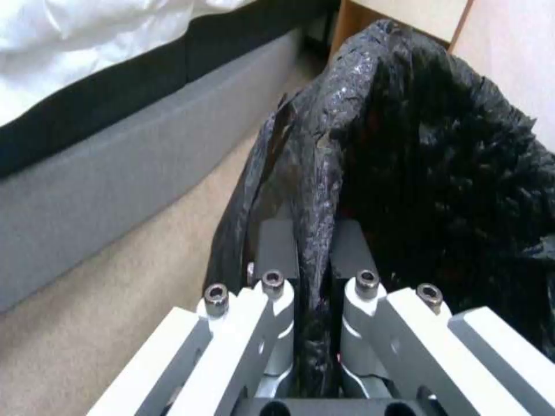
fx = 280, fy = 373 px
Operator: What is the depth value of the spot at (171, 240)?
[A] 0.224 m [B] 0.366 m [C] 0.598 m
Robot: C
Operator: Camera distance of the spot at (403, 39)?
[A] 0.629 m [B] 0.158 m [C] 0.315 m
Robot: B
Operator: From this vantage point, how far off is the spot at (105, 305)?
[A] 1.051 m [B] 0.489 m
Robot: B
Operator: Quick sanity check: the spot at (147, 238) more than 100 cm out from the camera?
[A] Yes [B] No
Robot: B
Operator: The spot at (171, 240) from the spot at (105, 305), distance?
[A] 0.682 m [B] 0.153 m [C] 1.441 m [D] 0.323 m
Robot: B
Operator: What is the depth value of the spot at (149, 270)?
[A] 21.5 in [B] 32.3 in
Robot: A
